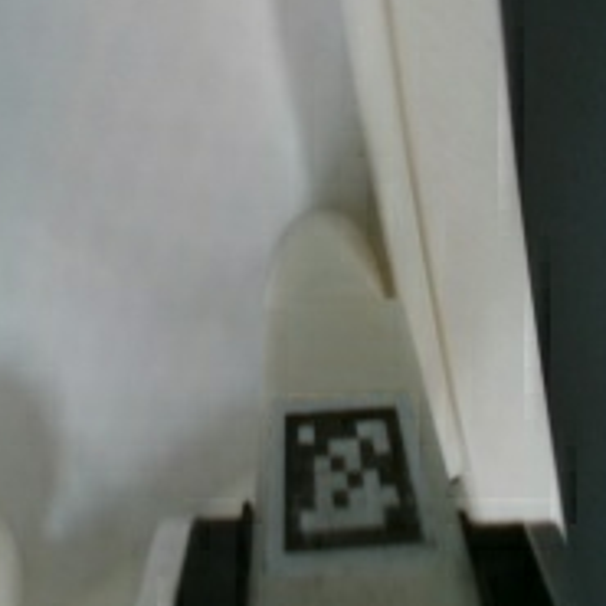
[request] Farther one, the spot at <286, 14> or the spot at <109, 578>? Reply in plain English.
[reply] That would be the spot at <109, 578>.
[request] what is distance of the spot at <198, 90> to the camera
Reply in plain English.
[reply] 12.4 cm or so.
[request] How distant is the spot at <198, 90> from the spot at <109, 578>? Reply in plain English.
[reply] The distance is about 7.7 cm.
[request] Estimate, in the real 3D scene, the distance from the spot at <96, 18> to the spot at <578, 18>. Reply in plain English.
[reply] I'd say 11.9 cm.
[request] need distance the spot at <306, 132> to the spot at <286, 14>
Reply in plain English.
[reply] Roughly 1.6 cm.
